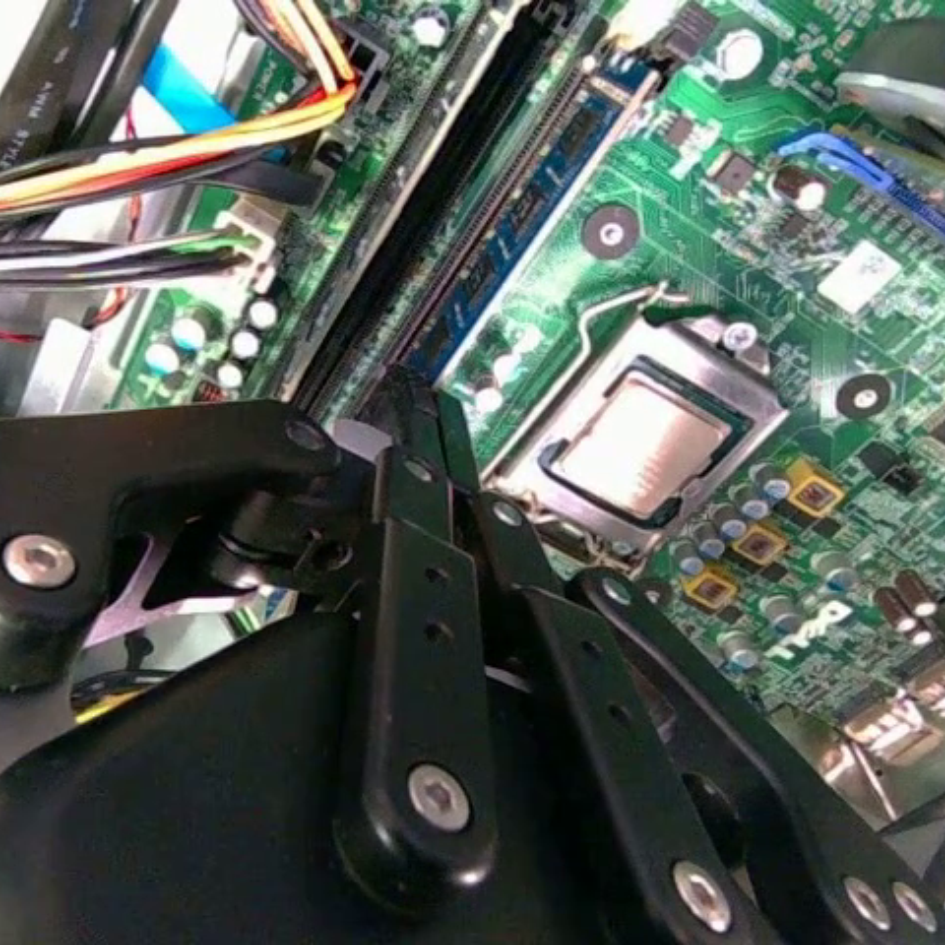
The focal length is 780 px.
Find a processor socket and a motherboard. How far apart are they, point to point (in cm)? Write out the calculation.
Processor socket: at (629, 443), depth ≈ 18.9 cm
Motherboard: at (695, 294), depth ≈ 17.3 cm
Offset across the image ≈ 3.4 cm
Depth offset = 18.9 - 17.3 = 1.6 cm
Distance = √(offset across the image² + depth offset²) = √(3.4² + 1.6²) = 3.8 cm
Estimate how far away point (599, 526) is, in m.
0.204
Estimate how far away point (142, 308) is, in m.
0.195
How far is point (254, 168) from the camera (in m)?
0.129
